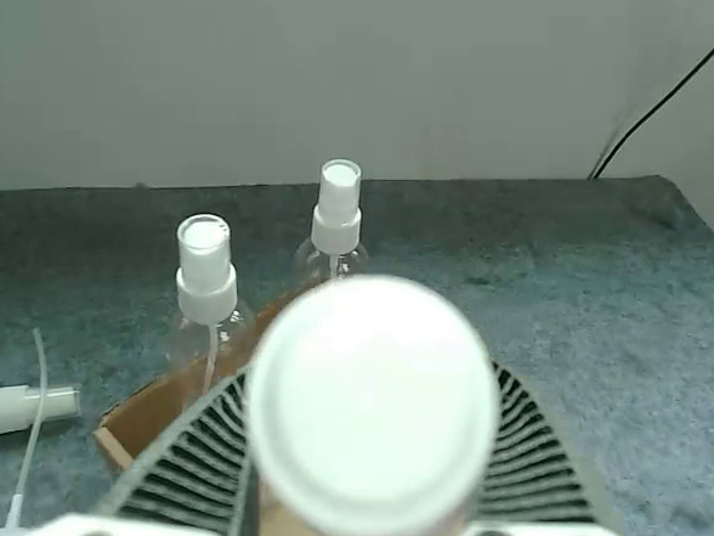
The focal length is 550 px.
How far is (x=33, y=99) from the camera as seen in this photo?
38.5 cm

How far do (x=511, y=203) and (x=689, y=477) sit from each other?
0.846ft

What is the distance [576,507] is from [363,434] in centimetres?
3.2

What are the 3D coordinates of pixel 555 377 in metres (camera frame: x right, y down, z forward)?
(0.127, 0.070, 0.349)

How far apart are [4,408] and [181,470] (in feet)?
0.795

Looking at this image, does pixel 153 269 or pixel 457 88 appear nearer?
pixel 153 269

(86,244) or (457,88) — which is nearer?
(86,244)

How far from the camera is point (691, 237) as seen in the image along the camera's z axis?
48.0 cm

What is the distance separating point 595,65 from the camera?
452mm

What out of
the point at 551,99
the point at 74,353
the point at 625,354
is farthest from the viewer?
the point at 551,99

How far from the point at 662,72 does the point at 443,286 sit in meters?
0.280

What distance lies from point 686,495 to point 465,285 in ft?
0.601

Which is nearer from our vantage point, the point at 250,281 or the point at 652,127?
the point at 250,281

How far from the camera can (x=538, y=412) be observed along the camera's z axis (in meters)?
0.095

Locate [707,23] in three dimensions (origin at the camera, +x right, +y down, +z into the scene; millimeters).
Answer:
(289, -201, 443)

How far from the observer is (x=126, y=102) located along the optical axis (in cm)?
39.9

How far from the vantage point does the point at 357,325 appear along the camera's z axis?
0.093 m

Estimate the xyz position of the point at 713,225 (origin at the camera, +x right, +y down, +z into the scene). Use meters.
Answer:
(0.409, -0.049, 0.623)

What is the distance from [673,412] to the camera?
13.31 inches

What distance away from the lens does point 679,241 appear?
473mm

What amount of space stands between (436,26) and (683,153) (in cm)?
30.5

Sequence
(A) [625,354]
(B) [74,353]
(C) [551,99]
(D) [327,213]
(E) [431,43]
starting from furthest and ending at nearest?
(C) [551,99] → (E) [431,43] → (A) [625,354] → (B) [74,353] → (D) [327,213]

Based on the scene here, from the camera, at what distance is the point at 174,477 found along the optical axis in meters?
0.082
